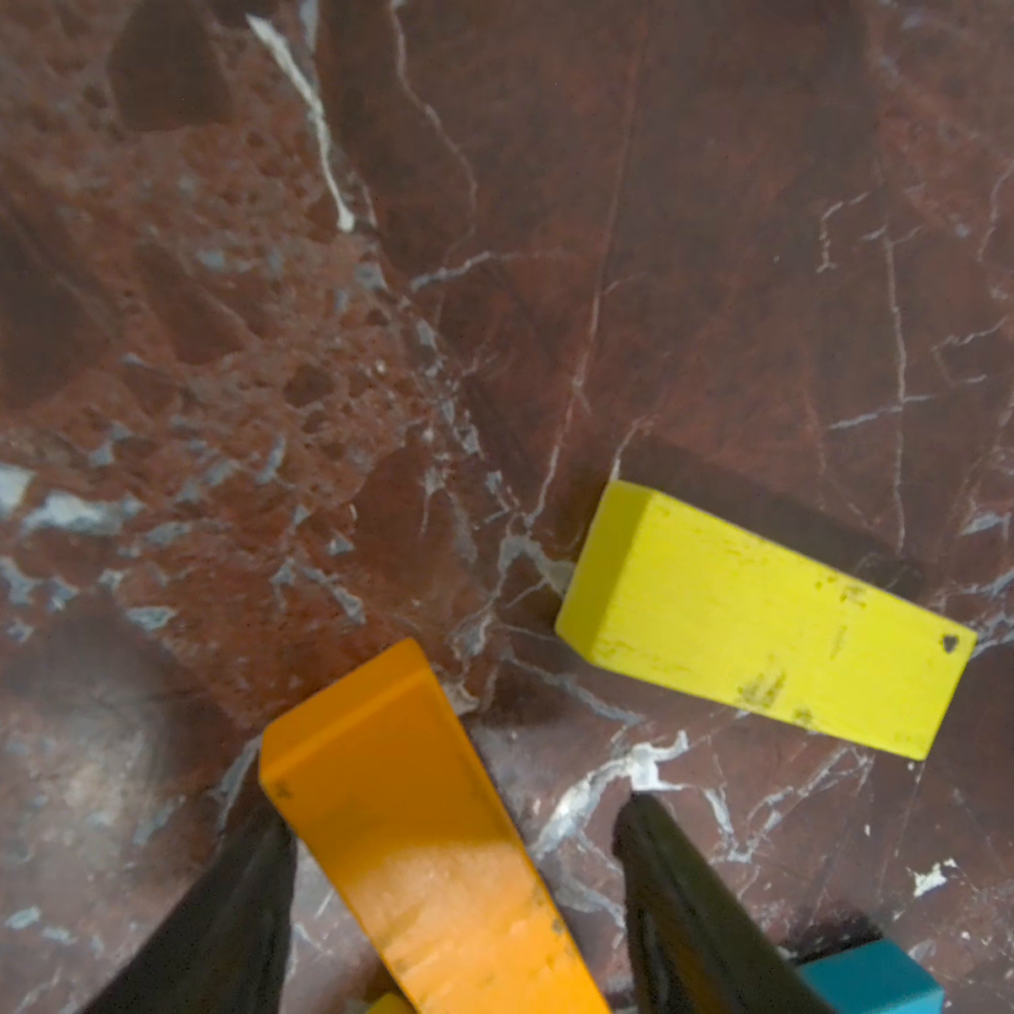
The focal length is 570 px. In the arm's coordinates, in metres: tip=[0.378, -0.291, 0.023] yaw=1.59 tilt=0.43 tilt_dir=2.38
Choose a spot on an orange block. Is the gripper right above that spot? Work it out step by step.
Orange block: at (424, 842)
Spot straight below the gripper: (458, 825)
Error right in the picture: about -0.008 m
Error up in the picture: about 0.004 m
Picture right, in the arm's axes = (cos(yaw), sin(yaw)) = (cos(1.59), sin(1.59)) = (-0.019, 1.000)
Picture up, in the arm's axes = (-sin(yaw), cos(yaw)) = (-1.000, -0.019)
Move = error right * picture right + error up * picture up = -0.008 * (-0.019, 1.000) + 0.004 * (-1.000, -0.019) = (-0.004, -0.008) m
New position = tip + move = (0.378, -0.291) + (-0.004, -0.008) = (0.374, -0.299) m
Distance to move = sqrt((-0.004)^2 + (-0.008)^2) = 0.009 m
Lined up (within 0.02 m)? 0.009 < 0.02, so yes
